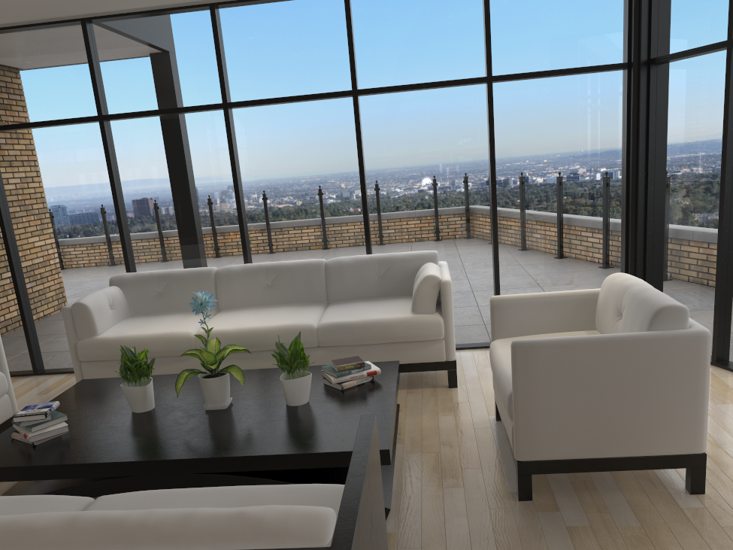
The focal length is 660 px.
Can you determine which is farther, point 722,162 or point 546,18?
point 546,18

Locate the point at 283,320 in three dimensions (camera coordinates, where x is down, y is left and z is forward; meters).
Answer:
(0.31, 0.57, 4.58)

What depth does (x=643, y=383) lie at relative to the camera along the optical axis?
2778 millimetres

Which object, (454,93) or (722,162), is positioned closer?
(722,162)

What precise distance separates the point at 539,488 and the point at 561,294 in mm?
1134

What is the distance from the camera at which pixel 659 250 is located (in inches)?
194

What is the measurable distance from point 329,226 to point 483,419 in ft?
6.94

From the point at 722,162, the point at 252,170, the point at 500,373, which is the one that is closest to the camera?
the point at 500,373

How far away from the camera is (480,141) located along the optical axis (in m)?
5.08

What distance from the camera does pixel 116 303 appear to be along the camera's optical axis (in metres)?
4.94

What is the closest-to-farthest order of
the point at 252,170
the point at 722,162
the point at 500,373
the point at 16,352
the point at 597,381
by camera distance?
the point at 597,381, the point at 500,373, the point at 722,162, the point at 252,170, the point at 16,352

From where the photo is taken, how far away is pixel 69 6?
4.76 metres

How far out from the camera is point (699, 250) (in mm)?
4553

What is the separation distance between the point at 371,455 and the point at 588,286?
377 cm

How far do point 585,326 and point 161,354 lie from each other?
2.79 m

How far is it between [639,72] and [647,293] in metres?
2.38

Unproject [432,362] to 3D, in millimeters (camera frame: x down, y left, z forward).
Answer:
(588, -445, 4435)

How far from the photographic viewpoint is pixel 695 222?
15.0ft

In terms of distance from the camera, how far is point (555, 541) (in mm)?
2590

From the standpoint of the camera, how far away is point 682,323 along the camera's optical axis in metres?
2.80

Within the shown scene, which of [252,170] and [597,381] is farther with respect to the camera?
[252,170]

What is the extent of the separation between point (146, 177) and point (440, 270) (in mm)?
2461

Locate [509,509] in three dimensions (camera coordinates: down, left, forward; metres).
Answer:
(1.04, -0.63, 2.86)
